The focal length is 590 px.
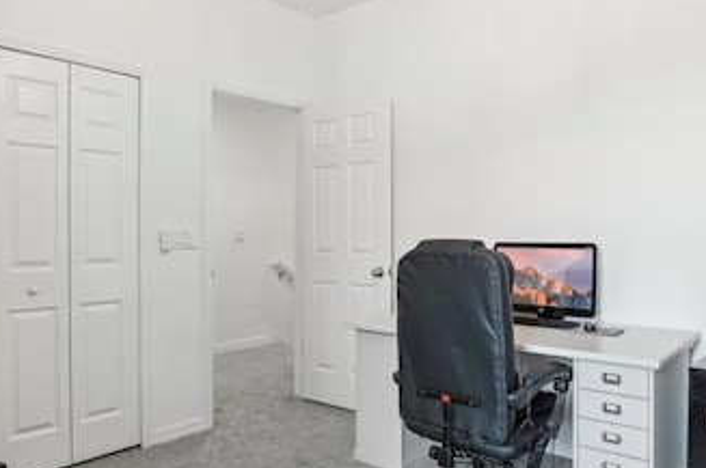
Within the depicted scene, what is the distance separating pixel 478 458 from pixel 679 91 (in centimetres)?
197

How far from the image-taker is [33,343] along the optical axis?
3.13 meters

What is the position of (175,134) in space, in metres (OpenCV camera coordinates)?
(-1.06, -0.60, 3.67)

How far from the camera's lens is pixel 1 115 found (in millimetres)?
3034

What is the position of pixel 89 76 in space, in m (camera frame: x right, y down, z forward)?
(-1.41, -0.85, 3.33)

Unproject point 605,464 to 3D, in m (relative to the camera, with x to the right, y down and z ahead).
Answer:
(1.02, 0.93, 2.26)

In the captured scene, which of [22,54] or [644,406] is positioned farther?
[22,54]

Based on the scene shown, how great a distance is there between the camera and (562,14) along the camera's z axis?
316 centimetres

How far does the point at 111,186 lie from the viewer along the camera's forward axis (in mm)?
3408

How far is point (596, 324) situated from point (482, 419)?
1028 millimetres

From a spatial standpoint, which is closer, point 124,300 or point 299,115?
point 124,300

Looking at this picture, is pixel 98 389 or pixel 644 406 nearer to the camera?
pixel 644 406

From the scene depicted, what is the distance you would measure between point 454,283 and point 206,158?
7.12 feet

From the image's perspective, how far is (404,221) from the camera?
3920 mm

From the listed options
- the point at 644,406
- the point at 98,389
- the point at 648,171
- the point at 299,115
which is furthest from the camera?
the point at 299,115

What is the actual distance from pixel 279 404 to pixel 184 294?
3.71ft

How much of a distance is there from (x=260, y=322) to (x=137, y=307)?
3.10 m

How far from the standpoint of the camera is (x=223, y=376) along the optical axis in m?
5.11

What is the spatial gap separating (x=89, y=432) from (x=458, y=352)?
87.7 inches

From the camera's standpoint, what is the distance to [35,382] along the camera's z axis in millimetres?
3129

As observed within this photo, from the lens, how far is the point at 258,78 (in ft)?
13.4

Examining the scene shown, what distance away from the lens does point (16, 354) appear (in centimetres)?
309

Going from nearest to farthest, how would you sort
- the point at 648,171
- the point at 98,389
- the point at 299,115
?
the point at 648,171 < the point at 98,389 < the point at 299,115
